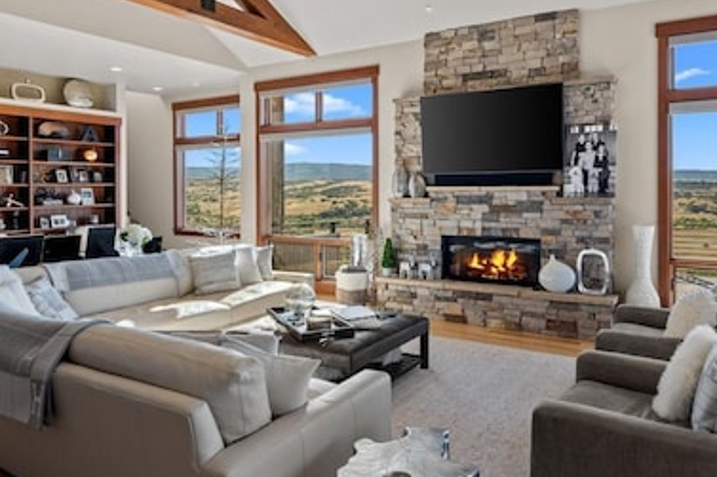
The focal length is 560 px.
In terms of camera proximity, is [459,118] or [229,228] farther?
[229,228]

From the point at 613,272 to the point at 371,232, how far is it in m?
2.91

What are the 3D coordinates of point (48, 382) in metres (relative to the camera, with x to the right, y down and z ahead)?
(-1.24, 0.57, 2.36)

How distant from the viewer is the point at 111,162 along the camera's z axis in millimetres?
8887

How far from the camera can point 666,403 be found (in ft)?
7.50

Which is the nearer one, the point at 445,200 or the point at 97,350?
the point at 97,350

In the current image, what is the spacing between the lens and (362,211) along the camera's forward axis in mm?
7453

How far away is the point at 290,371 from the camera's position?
2.21m

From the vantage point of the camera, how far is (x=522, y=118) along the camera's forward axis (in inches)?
224

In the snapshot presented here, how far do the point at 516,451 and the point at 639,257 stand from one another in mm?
2910

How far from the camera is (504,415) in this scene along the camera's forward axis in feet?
11.8

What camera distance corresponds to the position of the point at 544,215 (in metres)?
5.73

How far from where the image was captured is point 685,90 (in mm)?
5055

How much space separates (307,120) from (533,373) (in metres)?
4.75

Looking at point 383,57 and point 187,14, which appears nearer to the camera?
point 187,14

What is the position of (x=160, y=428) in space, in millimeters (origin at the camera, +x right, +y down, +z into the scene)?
(-668, 639, 1988)

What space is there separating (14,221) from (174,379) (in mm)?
7392

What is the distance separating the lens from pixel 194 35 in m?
7.28

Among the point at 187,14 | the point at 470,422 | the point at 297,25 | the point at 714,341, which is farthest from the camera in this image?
the point at 297,25

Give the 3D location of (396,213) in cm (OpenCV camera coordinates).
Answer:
(46, -31, 669)

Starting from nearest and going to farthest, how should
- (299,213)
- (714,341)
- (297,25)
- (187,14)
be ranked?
(714,341)
(187,14)
(297,25)
(299,213)

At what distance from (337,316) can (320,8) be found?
12.3 feet

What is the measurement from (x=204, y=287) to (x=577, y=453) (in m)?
4.00
